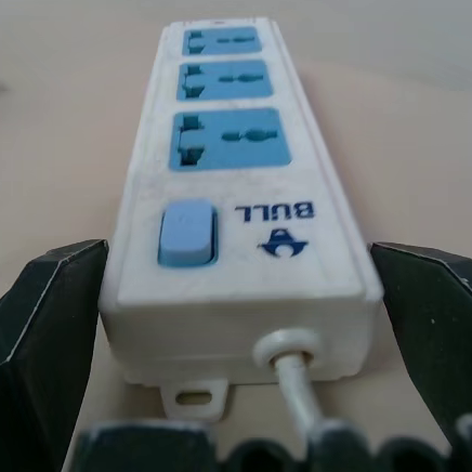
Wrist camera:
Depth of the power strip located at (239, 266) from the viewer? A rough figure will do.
9 cm
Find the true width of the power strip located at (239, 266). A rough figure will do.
6 cm
